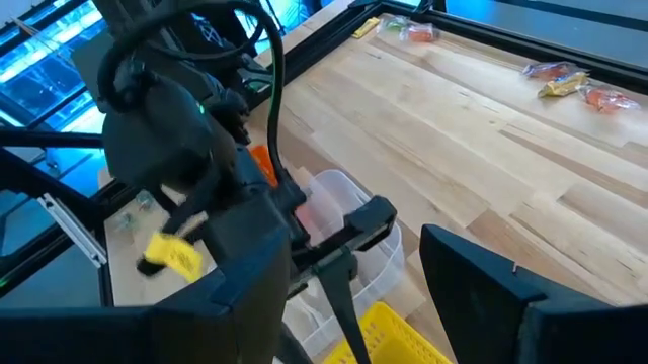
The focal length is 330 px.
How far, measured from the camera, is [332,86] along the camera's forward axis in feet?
2.055

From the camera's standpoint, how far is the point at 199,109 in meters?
0.204

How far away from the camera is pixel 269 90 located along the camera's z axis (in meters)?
0.675

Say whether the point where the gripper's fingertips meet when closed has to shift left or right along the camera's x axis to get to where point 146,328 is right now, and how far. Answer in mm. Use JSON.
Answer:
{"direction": "left", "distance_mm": 30}

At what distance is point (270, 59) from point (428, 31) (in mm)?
358

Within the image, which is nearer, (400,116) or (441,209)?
(441,209)

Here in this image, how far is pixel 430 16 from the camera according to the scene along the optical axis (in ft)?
2.056

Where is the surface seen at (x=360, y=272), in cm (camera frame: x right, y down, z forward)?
(3.4, 10.6, 39.0)

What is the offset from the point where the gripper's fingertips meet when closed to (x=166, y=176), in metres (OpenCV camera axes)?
(-0.108, -0.023, 0.083)

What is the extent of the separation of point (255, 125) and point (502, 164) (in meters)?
0.438

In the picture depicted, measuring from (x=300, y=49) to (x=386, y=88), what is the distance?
0.256 m

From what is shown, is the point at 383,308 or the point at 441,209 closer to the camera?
the point at 383,308

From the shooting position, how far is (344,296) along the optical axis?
215mm

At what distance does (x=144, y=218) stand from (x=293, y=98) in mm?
356

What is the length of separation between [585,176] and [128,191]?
73.1cm

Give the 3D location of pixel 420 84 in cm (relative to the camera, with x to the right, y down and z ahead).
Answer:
(14.7, -16.4, 54.4)

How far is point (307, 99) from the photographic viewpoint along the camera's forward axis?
63.0cm

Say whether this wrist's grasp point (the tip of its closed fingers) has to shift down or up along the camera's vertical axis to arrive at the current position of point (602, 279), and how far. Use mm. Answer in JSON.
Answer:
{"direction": "down", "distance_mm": 71}

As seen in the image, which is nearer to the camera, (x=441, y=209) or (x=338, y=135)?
(x=441, y=209)

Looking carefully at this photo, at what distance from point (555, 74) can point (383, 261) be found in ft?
1.160

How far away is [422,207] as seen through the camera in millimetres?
413

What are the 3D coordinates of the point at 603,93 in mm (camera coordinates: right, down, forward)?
(342, -113, 411)

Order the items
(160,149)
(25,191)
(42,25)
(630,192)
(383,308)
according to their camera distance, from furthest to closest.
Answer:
(42,25), (25,191), (630,192), (383,308), (160,149)

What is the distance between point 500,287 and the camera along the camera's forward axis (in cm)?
6.6

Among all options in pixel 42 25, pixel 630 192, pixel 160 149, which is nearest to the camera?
pixel 160 149

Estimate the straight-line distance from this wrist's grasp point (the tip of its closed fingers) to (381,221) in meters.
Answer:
0.116

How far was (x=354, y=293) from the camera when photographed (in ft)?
1.243
